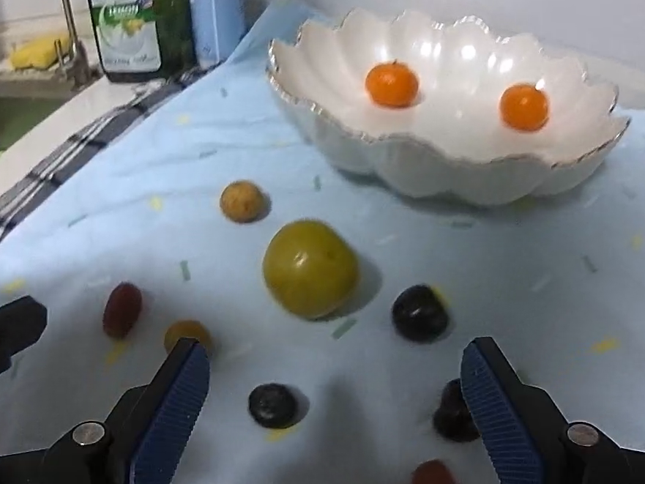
If I crop a thin strip at a time from the right side, which of the black round fruit at (420,315) or the yellow fruit at (310,269) stays in the picture longer? -> the yellow fruit
From the camera's own point of view, is the light blue cloth at (623,292) toward its left or right? -> right
A hand sweeping in sideways from the right side of the frame would come level with which one first, the black round fruit at (420,315) or the yellow fruit at (310,269)? -> the black round fruit
